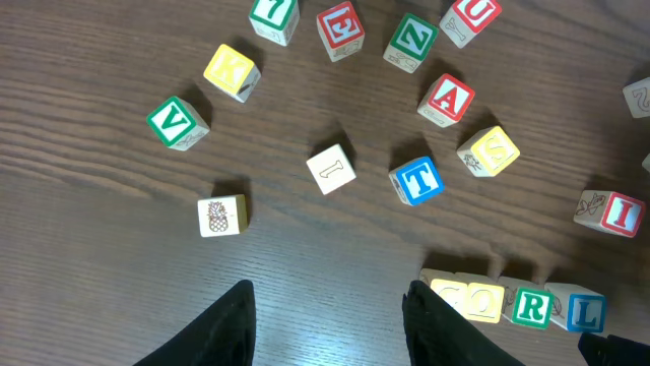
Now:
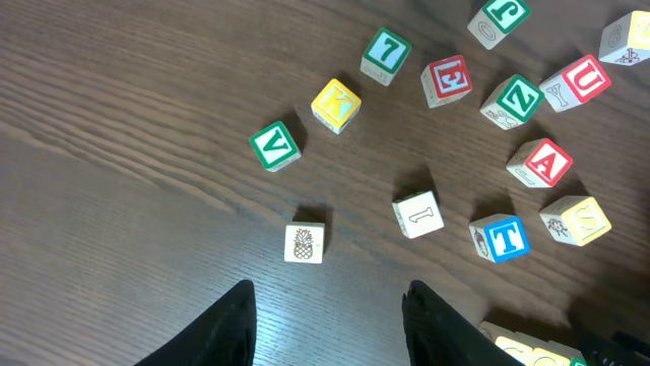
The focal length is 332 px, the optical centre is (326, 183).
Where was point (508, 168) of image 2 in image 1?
[418, 111]
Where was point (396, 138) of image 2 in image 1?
[303, 98]
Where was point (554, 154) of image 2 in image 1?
[455, 88]
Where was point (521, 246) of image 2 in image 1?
[435, 185]
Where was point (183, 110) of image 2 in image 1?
[81, 101]
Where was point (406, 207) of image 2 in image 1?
[315, 164]
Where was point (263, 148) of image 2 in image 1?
[162, 126]
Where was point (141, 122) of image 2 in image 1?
[38, 120]
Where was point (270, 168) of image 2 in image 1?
[173, 145]
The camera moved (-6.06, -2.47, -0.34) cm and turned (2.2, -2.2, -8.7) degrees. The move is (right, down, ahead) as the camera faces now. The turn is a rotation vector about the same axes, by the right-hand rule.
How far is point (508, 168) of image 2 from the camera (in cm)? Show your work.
Same point in image 1: (418, 111)
Lens distortion: small
With the camera's turn undone = (418, 111) rotated by (-2.2, 2.2, 8.7) degrees = (440, 139)
Shift in x = 440 − 508 = -68 px
Pixels from centre = 440 − 326 = 114 px
Depth = (focal length × move right − pixels from centre × move ahead) ÷ shift = (332 × (-6.06) − 114 × (-0.34)) ÷ (-68) = (-2011.92 − (-38.76)) ÷ (-68) = -1973.16 ÷ (-68) = 29.0 cm
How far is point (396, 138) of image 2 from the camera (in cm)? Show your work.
Same point in image 1: (303, 98)
Lens distortion: small
With the camera's turn undone = (303, 98) rotated by (-2.2, 2.2, 8.7) degrees = (328, 110)
Shift in x = 328 − 396 = -68 px
Pixels from centre = 328 − 326 = 2 px
Depth = (focal length × move right − pixels from centre × move ahead) ÷ shift = (332 × (-6.06) − 2 × (-0.34)) ÷ (-68) = (-2011.92 − (-0.68)) ÷ (-68) = -2011.24 ÷ (-68) = 29.6 cm
